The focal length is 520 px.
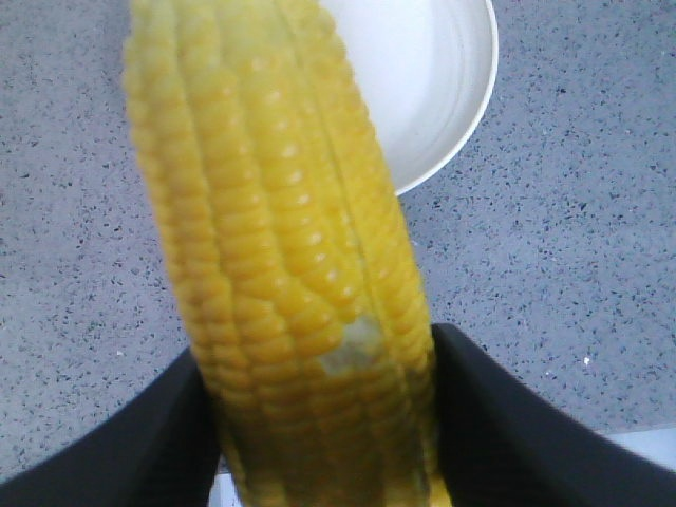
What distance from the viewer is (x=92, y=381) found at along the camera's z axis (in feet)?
0.908

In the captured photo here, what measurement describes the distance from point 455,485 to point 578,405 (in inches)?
9.36

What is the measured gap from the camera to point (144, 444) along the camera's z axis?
74 millimetres

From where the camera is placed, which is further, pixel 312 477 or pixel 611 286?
pixel 611 286

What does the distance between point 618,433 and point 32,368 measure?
1.003ft

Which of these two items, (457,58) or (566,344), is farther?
(457,58)

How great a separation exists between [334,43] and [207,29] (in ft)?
0.074

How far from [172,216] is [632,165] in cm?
28.8

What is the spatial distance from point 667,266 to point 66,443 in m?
0.329

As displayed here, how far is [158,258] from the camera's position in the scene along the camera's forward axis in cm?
28.8

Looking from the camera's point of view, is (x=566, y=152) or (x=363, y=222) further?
(x=566, y=152)

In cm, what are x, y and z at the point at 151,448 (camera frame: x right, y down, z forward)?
(-2.4, 3.0, 7.3)

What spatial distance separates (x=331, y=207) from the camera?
8.5 cm

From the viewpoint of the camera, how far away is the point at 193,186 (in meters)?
0.083

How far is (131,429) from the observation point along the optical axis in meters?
0.079

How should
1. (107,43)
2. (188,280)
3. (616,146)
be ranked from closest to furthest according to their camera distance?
(188,280), (616,146), (107,43)

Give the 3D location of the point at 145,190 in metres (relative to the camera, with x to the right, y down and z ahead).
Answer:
(-0.103, -0.024, 0.299)

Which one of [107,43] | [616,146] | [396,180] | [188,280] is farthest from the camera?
[107,43]

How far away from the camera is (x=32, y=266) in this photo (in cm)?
29.0

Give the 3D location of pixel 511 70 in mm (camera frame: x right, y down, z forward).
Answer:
(109, -95, 308)

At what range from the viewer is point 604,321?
276mm

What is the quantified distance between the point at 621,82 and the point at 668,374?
0.537ft

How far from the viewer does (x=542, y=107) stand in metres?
0.303
